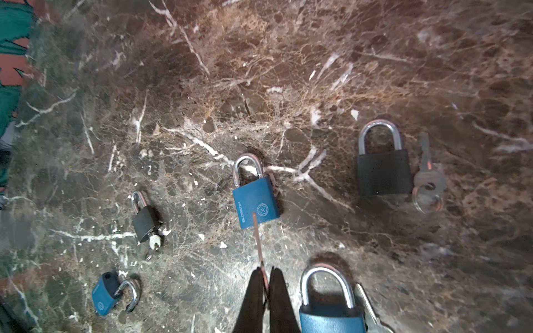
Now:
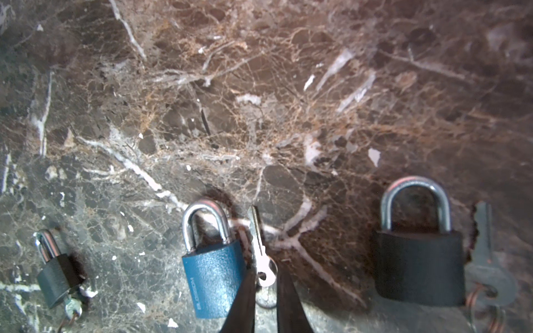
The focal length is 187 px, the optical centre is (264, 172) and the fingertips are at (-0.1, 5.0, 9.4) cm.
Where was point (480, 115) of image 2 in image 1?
[418, 81]
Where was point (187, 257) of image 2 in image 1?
[235, 189]
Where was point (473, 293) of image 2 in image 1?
[418, 187]
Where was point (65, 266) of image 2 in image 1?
[151, 212]
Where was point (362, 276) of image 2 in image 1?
[351, 192]
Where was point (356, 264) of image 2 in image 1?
[346, 184]
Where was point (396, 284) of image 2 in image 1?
[369, 186]
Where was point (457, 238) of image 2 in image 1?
[404, 152]
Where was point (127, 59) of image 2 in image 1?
[197, 75]
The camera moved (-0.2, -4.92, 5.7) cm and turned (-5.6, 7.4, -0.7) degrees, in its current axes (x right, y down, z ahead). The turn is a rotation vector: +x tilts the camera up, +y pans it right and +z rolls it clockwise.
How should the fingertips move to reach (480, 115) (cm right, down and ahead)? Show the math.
In image 1: (418, 81)
Lens distortion: small
Without the rotation = (418, 81) rotated by (5.6, -7.4, 0.7) degrees = (389, 69)
Parallax in x = 389 − 480 = -91 px
Pixels from centre = 389 − 264 = 125 px
Depth = (focal length × move right − pixels from centre × move ahead) / parallax = (187 × (-0.2) − 125 × 5.7) / (-91) = (-37.4 − 712.5) / (-91) = -749.9 / (-91) = 8.2 cm
Right of the camera = (x − centre x) × depth / focal length = (480 − 264) × 8.2 / 187 = 9.5 cm
Down from the camera = (y − centre y) × depth / focal length = (115 − 172) × 8.2 / 187 = -2.5 cm
From the fingertips = (right, down, depth) − fingertips = (9.5, -2.5, 8.2) − (-0.1, 5.0, 9.4) = (9.6, -7.5, -1.2) cm
Between the fingers? no
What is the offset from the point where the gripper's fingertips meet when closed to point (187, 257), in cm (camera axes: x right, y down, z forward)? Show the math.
In image 1: (235, 189)
Lens distortion: small
Without the rotation = (235, 189) rotated by (5.6, -7.4, 0.7) degrees = (210, 170)
Parallax in y = 170 − 257 = -87 px
Pixels from centre = 170 − 172 = -2 px
Depth = (focal length × move down − pixels from centre × move ahead) / parallax = (187 × (-4.92) − (-2) × 5.7) / (-87) = (-920.04 − (-11.4)) / (-87) = -908.64 / (-87) = 10.4 cm
Right of the camera ≈ -4.3 cm
Down from the camera ≈ 4.4 cm
From the fingertips = (right, down, depth) − fingertips = (-4.3, 4.4, 10.4) − (-0.1, 5.0, 9.4) = (-4.2, -0.6, 1.0) cm
Between the fingers? maybe
